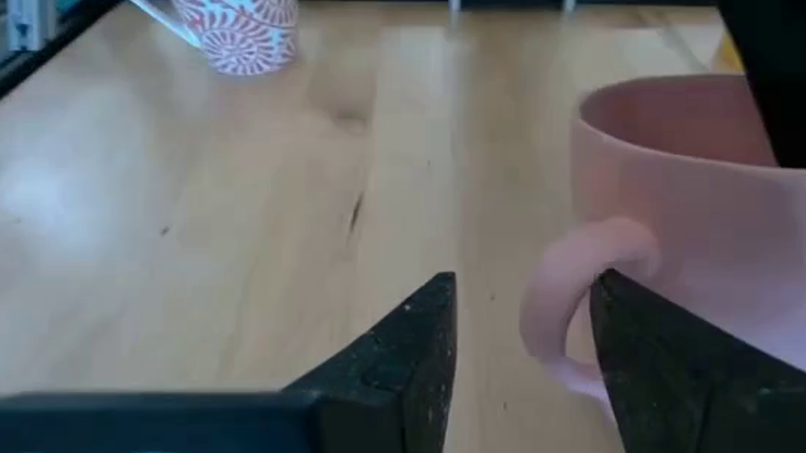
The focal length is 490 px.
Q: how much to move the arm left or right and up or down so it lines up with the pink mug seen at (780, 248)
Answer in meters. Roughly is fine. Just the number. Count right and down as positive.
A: [0.05, -0.02]
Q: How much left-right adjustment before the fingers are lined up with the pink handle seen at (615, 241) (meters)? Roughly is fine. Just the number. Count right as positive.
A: 0.02
